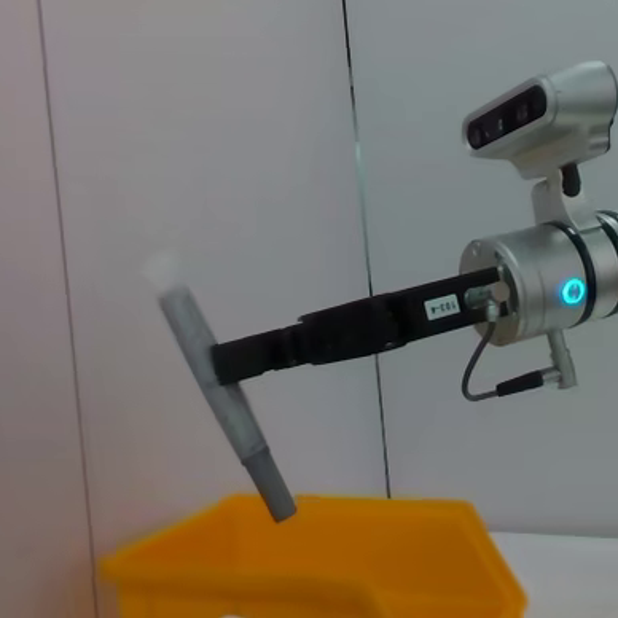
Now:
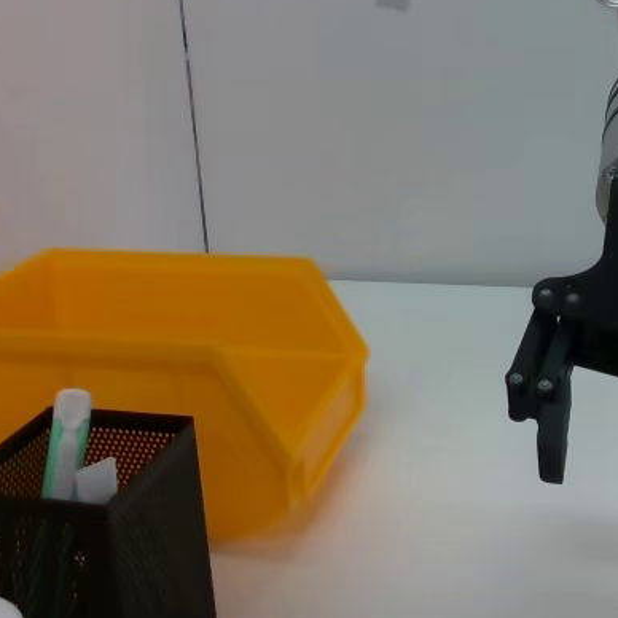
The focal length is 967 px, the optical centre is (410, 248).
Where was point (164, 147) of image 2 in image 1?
[350, 400]
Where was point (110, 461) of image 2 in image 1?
out of view
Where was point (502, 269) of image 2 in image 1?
out of view
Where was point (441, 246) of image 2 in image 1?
out of view
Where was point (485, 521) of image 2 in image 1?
out of view
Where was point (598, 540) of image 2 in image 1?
out of view
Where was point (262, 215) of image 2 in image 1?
[441, 466]
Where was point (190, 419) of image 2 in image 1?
out of view
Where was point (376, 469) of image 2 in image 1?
out of view
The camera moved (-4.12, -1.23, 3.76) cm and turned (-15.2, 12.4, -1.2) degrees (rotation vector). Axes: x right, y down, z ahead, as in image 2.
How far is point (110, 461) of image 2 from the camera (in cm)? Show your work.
In image 1: out of view, so can't triangulate
Depth ≈ 35.4 cm
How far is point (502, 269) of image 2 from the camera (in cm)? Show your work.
In image 1: out of view, so can't triangulate
Depth ≈ 92.6 cm
